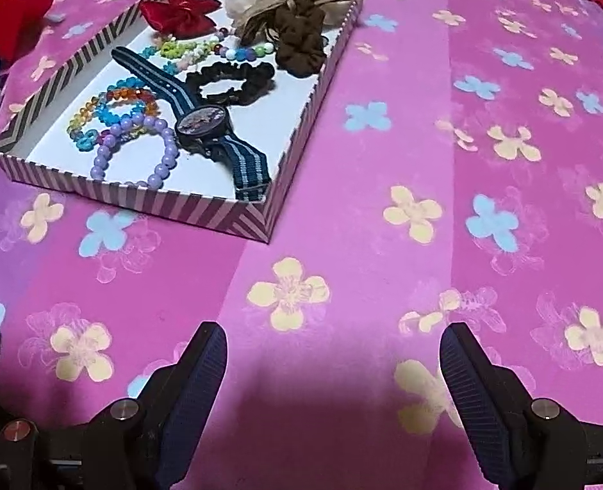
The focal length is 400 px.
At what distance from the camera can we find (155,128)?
263 millimetres

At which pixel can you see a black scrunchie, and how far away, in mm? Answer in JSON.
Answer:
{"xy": [231, 82], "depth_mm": 302}

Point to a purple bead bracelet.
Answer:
(131, 153)

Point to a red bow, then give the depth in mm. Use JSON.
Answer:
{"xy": [182, 8], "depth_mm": 348}

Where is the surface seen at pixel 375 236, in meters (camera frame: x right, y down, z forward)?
(0.043, -0.005, 0.224)

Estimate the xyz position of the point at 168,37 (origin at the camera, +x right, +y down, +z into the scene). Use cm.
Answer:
(-13.3, -20.0, 33.2)

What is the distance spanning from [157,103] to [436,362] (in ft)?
0.86

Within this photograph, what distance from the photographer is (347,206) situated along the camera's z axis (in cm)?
23.6

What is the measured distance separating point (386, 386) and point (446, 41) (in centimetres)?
34.4

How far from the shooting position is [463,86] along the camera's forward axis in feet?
1.01

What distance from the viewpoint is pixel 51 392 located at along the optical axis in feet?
0.57

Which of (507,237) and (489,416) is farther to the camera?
(507,237)

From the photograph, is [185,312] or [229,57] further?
[229,57]

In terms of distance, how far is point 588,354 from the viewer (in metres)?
0.18

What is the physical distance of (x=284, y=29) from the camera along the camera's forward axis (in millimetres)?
303

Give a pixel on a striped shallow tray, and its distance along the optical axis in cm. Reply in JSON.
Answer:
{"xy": [170, 202], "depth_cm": 20.5}

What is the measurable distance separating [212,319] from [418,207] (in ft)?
0.45

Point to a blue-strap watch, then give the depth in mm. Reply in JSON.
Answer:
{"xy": [203, 124], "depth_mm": 253}

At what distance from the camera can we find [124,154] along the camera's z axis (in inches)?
10.22

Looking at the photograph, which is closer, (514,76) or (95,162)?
(95,162)

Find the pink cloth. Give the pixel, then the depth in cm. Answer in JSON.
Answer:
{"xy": [548, 159], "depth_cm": 26.1}

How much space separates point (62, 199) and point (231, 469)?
20.7 cm

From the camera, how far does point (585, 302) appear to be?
197 mm
